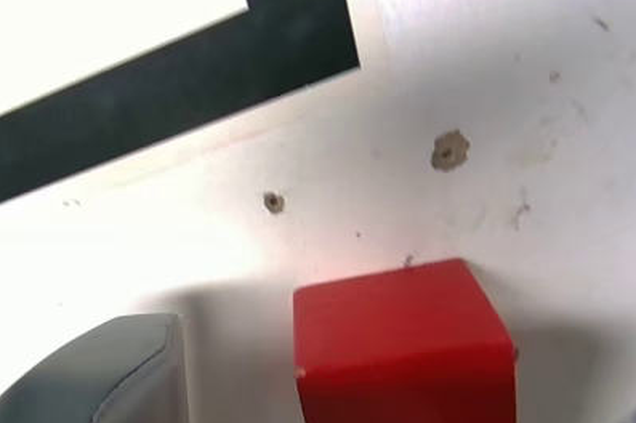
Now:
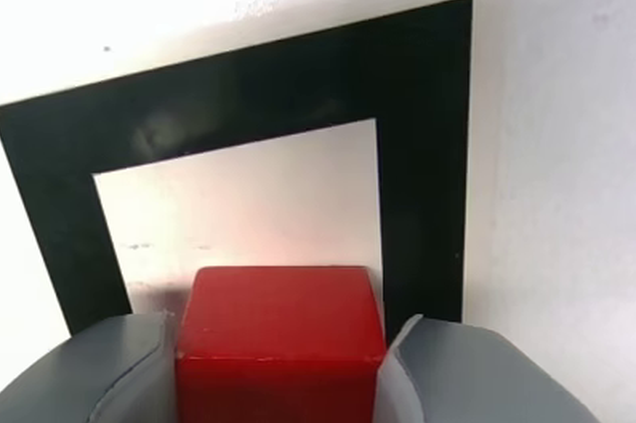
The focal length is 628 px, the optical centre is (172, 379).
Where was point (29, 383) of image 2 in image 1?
moved
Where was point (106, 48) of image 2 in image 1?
out of view
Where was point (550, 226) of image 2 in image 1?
out of view
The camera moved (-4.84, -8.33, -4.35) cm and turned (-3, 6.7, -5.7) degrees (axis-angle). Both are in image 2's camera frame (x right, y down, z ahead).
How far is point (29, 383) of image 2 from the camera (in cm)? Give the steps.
Same point in image 1: it moved, so can't triangulate
Estimated depth ≈ 10.2 cm
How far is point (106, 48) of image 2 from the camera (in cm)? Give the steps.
Same point in image 1: out of view, so can't triangulate
Estimated depth ≈ 12.5 cm
